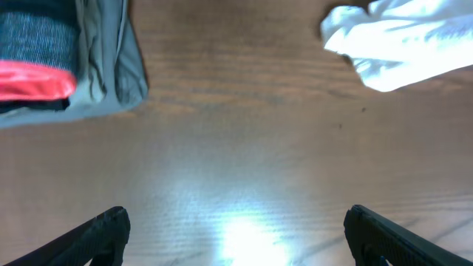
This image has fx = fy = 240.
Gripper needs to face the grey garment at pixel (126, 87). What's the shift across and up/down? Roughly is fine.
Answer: Left: 12 centimetres; up: 0 centimetres
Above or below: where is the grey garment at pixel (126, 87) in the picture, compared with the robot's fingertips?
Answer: Above
